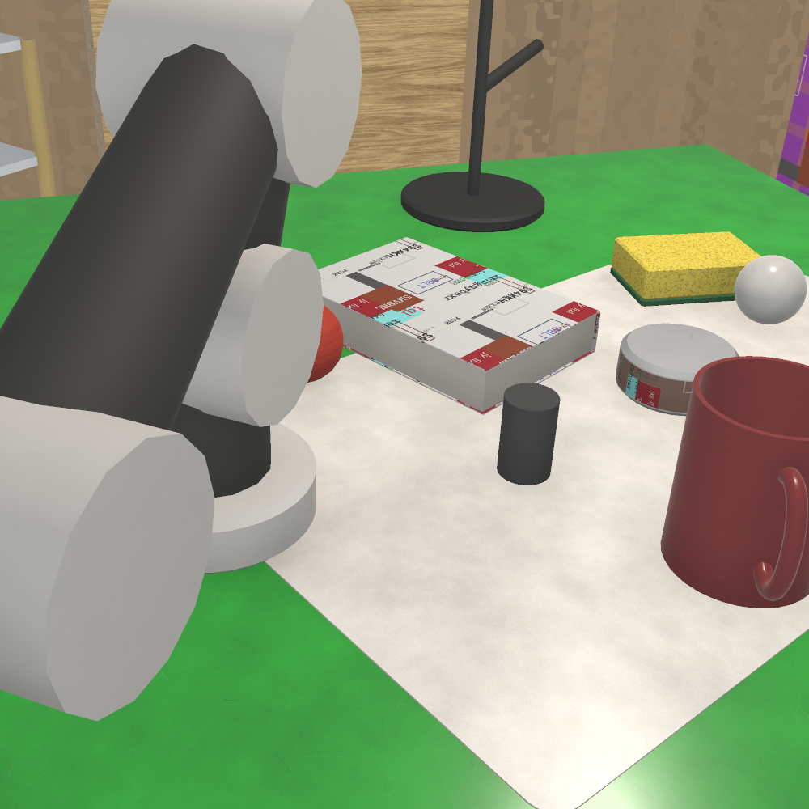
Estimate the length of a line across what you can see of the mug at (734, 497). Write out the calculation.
Physical size: about 13.6 cm
Edges: (734, 357), (734, 604)
Apparent size = 604 - 357 = 247 px
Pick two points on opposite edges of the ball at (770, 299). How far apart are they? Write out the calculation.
Physical size: about 5.5 cm
Edges: (770, 256), (770, 324)
Apparent size = 324 - 256 = 68 px
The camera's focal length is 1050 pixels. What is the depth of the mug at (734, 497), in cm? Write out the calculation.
Distance = focal length * physical size / apparent size = 1050 * 13.6 / 247 = 57.8 cm
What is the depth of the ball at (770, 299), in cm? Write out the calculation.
Distance = focal length * physical size / apparent size = 1050 * 5.5 / 68 = 84.9 cm
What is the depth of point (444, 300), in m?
0.81
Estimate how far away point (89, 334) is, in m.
0.37
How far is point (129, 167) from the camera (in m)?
0.43
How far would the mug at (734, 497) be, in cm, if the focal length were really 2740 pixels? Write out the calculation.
Distance = focal length * physical size / apparent size = 2740 * 13.6 / 247 = 150.9 cm
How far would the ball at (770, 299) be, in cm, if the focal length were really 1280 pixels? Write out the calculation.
Distance = focal length * physical size / apparent size = 1280 * 5.5 / 68 = 103.5 cm
